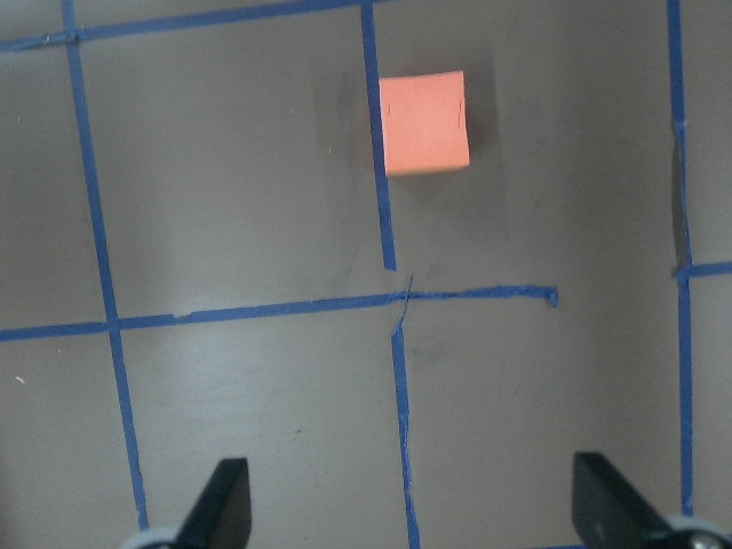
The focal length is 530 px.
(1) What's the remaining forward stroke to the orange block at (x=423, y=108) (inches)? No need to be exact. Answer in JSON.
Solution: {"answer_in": 9}
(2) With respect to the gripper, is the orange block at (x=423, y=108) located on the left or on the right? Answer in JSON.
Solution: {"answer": "right"}
